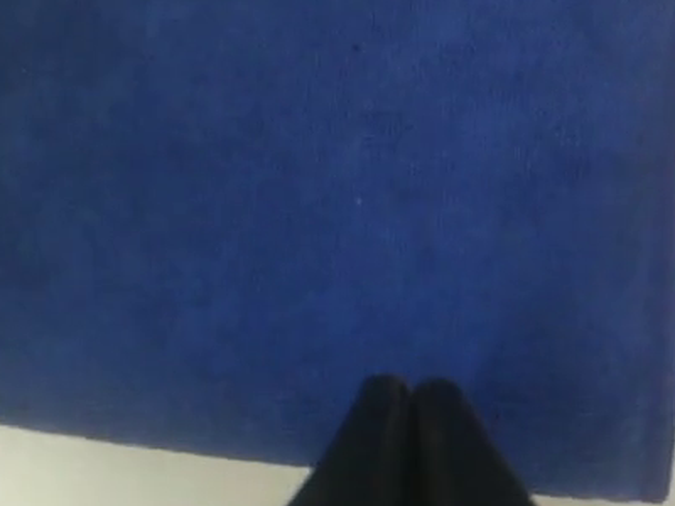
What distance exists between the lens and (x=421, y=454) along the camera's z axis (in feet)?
0.312

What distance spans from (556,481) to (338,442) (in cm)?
7.4

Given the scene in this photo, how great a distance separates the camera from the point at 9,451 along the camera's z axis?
184mm

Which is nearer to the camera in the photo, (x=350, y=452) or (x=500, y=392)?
(x=350, y=452)

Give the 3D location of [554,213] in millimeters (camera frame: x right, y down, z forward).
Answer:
(41, -8, 156)

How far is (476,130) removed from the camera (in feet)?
0.521

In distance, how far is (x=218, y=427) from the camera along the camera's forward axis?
0.170m

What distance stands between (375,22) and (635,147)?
5.6 centimetres

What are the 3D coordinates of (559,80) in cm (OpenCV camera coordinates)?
(4.2, -3.3, 15.5)

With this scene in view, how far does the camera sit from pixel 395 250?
0.534 feet

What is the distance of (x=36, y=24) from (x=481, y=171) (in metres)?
0.097

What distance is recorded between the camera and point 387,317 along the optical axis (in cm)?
16.3

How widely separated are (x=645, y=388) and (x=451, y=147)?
5.9cm

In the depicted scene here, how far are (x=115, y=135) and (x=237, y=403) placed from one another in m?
0.060

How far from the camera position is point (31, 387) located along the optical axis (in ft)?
0.584

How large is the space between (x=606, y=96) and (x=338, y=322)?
0.222ft

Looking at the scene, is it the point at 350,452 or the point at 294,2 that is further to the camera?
the point at 294,2

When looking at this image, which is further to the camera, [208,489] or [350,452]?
[208,489]

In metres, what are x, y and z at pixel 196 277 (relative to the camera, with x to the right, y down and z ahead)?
(-0.028, 0.005, 0.171)

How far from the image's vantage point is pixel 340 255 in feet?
0.541

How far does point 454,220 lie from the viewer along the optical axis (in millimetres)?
160
